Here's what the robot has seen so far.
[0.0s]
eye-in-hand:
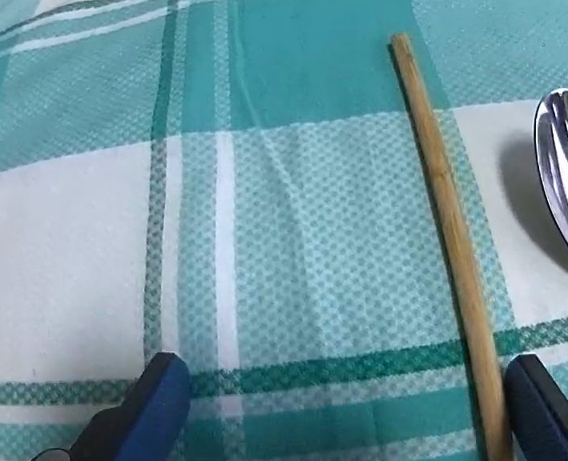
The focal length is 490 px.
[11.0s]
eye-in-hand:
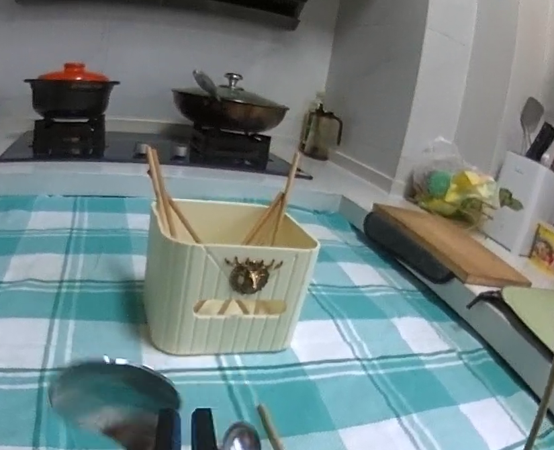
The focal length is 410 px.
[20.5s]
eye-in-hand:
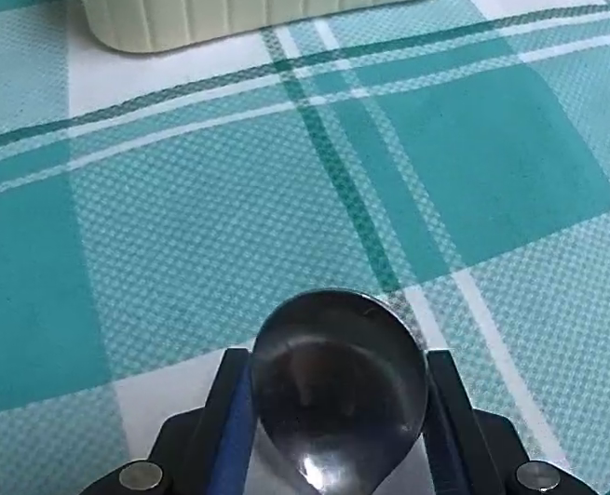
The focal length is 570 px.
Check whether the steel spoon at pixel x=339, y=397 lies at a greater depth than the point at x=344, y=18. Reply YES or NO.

NO

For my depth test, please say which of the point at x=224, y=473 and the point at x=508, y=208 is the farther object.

point at x=508, y=208

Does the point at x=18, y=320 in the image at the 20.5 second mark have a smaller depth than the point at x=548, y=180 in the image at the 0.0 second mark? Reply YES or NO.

NO

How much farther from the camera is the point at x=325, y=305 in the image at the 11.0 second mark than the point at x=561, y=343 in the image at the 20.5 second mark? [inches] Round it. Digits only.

17

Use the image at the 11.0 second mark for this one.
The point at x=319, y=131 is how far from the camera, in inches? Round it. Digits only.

56

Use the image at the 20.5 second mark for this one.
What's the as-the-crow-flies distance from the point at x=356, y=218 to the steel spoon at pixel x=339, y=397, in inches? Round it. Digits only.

3

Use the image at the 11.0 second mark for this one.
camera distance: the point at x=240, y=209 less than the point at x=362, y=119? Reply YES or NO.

YES

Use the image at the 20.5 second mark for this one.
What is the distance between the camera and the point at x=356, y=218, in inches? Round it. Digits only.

7

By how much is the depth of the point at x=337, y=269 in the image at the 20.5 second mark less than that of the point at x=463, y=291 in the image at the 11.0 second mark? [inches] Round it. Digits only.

19

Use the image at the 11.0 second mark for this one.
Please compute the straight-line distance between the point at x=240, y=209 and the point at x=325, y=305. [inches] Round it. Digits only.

7

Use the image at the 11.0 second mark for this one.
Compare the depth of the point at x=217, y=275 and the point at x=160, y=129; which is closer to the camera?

point at x=217, y=275

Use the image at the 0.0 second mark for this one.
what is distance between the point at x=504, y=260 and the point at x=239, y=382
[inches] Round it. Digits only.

3

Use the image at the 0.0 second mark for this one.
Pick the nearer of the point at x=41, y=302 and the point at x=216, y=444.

point at x=216, y=444

